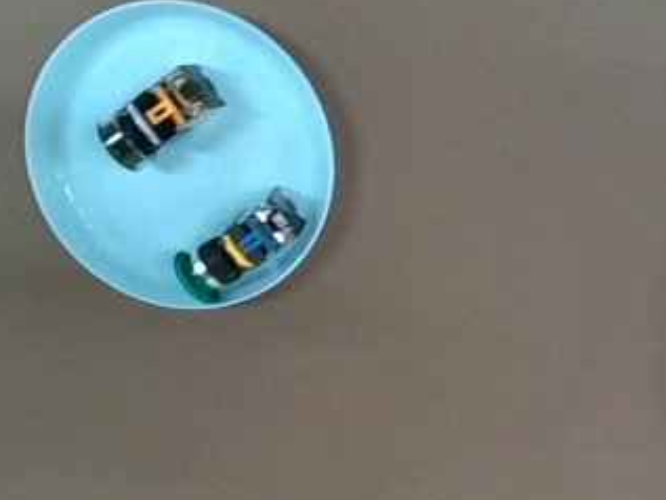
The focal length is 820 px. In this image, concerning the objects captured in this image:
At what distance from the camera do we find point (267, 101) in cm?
50.7

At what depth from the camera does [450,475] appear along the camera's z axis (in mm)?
557

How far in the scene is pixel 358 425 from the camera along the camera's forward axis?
0.556 meters

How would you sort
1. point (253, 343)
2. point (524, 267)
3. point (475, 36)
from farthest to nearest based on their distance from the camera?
point (253, 343), point (524, 267), point (475, 36)

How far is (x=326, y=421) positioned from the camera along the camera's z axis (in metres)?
0.559

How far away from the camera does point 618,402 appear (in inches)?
20.70

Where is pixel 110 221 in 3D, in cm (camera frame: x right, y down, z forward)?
(-13.9, -1.7, 54.0)

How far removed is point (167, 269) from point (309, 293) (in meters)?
0.092

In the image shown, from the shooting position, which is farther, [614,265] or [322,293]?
[322,293]

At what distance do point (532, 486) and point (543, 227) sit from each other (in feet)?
0.609

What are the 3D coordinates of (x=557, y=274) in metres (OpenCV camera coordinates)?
(0.144, 0.016, 0.509)

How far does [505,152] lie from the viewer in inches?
19.52

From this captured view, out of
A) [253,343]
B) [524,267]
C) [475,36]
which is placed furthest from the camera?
[253,343]

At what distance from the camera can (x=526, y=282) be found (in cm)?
51.4

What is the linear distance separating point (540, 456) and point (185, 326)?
0.843 ft

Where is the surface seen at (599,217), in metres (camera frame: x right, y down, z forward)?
(0.167, -0.020, 0.497)

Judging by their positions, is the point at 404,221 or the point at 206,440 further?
the point at 206,440

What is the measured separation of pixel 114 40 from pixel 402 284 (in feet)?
0.744

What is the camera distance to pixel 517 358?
528mm

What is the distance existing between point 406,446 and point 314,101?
9.47 inches

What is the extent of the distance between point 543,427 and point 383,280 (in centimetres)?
15.0

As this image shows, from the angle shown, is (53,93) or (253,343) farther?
(253,343)

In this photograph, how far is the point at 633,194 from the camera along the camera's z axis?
1.608 feet
